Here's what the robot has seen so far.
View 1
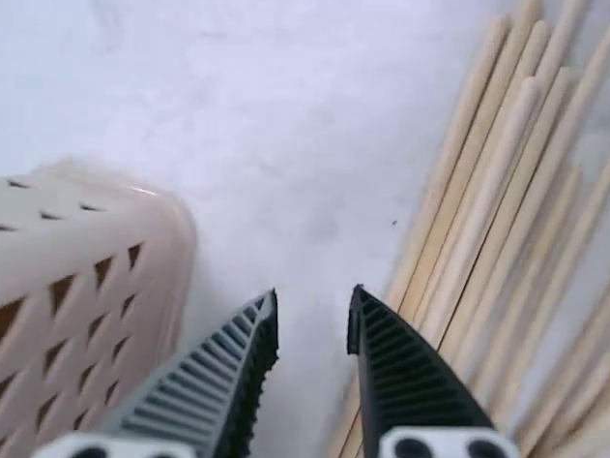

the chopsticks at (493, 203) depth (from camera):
14.7 cm
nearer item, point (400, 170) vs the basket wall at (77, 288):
the basket wall at (77, 288)
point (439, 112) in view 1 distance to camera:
14.6 cm
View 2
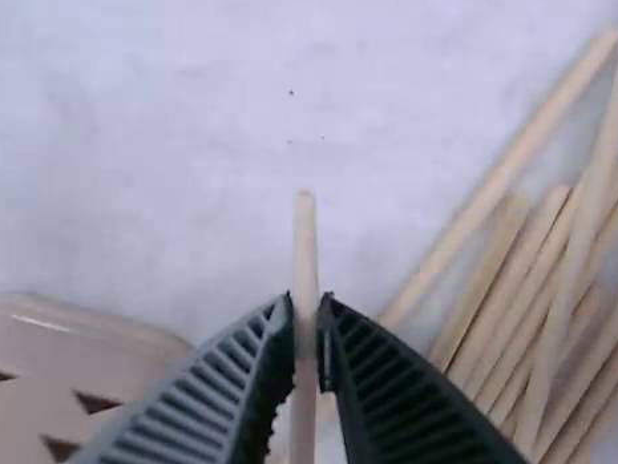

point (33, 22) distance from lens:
14.3 cm
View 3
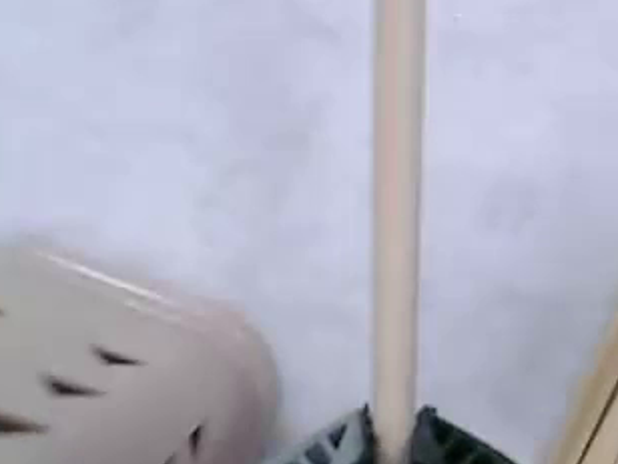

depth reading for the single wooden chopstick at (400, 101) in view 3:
11.7 cm
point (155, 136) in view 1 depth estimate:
16.9 cm
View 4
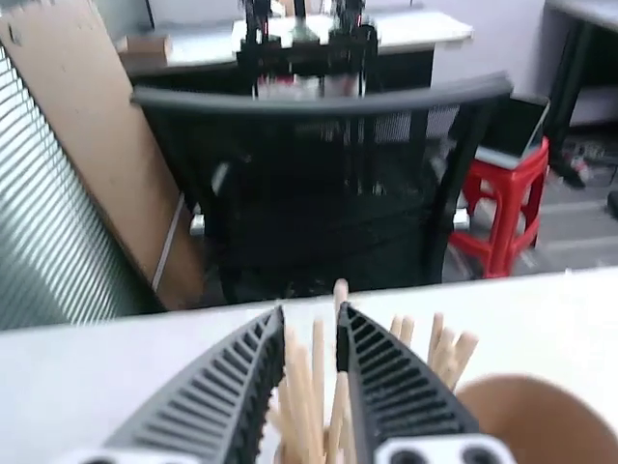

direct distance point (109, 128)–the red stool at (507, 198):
118.0 cm
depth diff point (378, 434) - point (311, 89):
-120.8 cm
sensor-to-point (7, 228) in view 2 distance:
16.7 cm
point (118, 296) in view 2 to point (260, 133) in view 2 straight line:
6.4 cm
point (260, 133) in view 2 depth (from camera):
15.1 cm
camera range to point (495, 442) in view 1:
7.2 cm
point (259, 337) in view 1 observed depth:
11.4 cm
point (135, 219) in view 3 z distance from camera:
19.3 cm
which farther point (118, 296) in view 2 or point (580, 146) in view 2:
point (118, 296) in view 2
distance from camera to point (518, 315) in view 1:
15.2 cm
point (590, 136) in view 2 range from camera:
14.4 cm
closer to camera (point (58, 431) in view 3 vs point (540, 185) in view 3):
point (58, 431) in view 3
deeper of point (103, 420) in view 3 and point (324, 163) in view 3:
point (324, 163) in view 3
